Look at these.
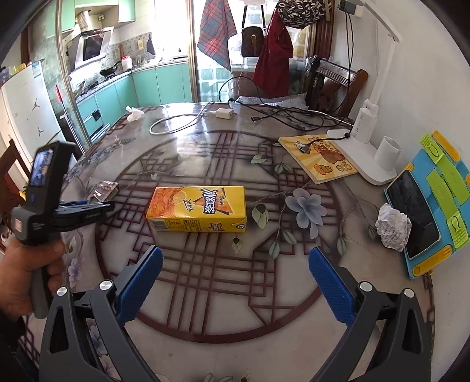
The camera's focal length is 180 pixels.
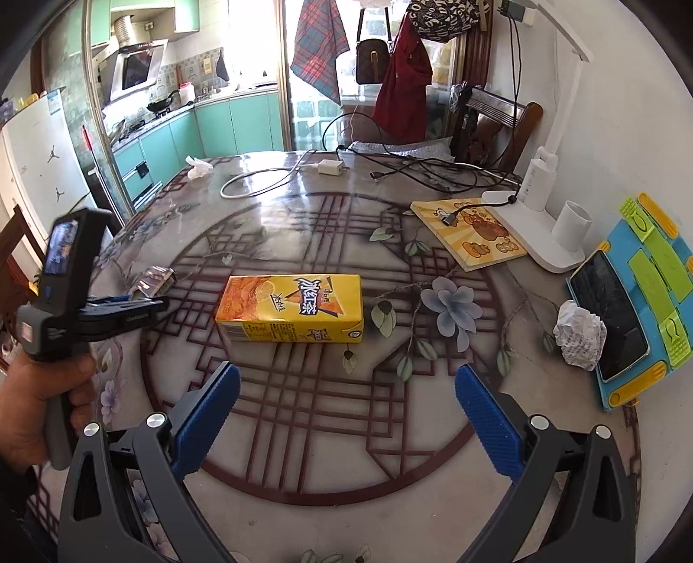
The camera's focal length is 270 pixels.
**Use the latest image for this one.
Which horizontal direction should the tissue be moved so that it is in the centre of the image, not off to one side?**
right

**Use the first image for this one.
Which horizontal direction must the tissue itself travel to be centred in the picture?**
right

